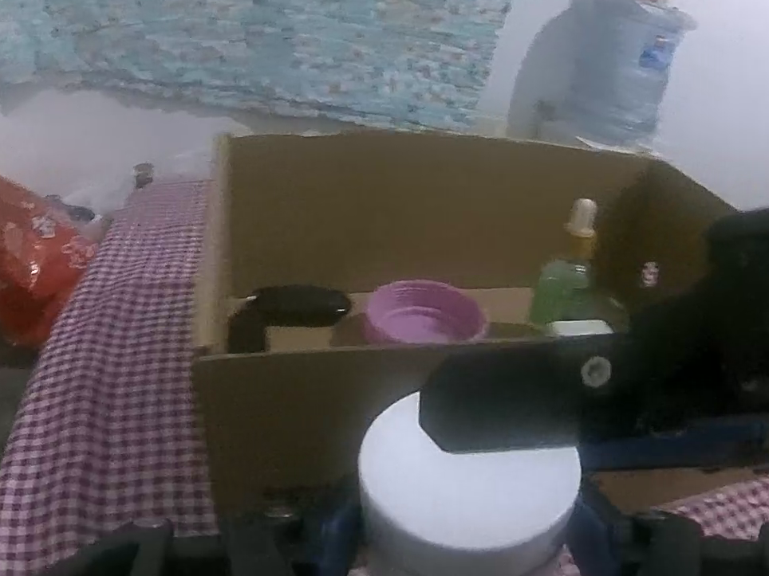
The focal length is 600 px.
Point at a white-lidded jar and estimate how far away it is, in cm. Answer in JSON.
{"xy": [465, 534], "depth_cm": 10.9}
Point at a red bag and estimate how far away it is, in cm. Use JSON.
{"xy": [21, 254], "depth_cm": 74.3}
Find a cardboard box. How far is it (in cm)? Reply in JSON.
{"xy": [359, 211], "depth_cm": 36.3}
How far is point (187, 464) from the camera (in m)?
0.254
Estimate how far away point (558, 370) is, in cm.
12.1
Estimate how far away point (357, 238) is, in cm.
37.3
